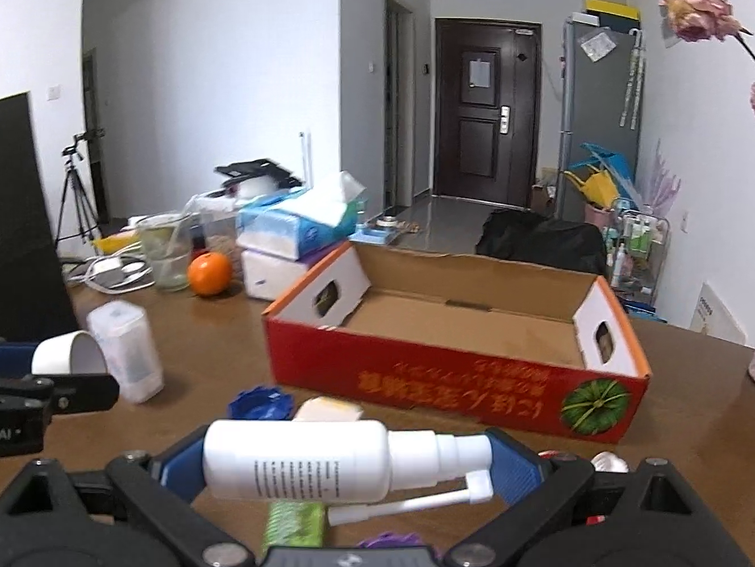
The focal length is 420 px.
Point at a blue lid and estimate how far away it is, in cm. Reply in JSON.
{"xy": [259, 405], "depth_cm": 34.6}
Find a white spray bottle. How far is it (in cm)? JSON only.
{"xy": [304, 464], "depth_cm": 11.5}
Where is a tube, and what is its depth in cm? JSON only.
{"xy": [68, 356], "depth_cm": 16.7}
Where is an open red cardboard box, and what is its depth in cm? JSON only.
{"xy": [455, 383], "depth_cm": 32.3}
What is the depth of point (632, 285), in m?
1.710
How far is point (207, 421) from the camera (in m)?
0.344
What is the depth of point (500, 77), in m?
3.728
